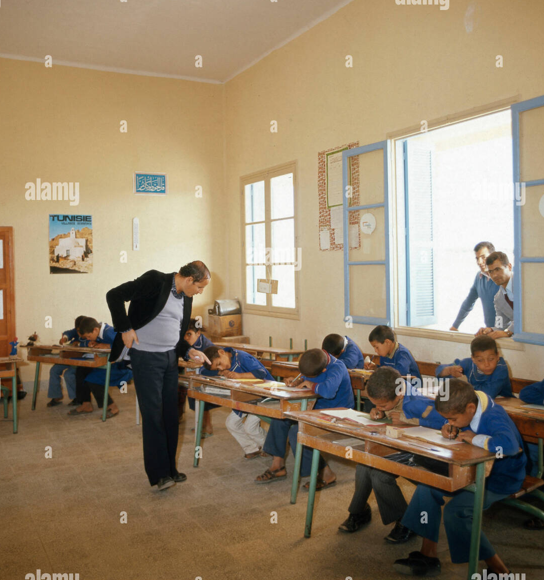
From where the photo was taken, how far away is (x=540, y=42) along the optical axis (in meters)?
4.38

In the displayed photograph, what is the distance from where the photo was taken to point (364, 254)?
20.3 feet

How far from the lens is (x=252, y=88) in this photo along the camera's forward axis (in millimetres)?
8303

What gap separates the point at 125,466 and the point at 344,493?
1786 mm

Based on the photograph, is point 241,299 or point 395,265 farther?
point 241,299

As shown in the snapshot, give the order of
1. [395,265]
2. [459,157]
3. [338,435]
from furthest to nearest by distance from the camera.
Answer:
[459,157], [395,265], [338,435]

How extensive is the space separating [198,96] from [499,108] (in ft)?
17.3

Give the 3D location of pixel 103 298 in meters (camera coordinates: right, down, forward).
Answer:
(-2.34, 0.11, 8.30)

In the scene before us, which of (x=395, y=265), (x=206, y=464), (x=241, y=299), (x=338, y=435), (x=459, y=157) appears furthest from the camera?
(x=241, y=299)

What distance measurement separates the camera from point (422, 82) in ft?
18.0

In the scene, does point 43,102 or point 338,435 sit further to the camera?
point 43,102

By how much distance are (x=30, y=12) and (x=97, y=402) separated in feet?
14.4

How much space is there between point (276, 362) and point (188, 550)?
257cm

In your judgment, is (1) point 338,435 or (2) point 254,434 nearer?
(1) point 338,435

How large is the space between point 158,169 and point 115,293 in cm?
495

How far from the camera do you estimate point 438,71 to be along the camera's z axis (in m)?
5.30

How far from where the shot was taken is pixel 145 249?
8.55 metres

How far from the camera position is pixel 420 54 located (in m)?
5.49

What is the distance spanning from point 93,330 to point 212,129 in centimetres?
391

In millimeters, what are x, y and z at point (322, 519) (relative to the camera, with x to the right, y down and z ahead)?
(307, 1394, 3642)

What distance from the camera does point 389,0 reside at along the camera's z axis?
19.2ft

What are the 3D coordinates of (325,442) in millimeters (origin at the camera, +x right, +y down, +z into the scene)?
(289, 816, 3197)

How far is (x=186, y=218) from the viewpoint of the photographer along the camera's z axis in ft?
29.1
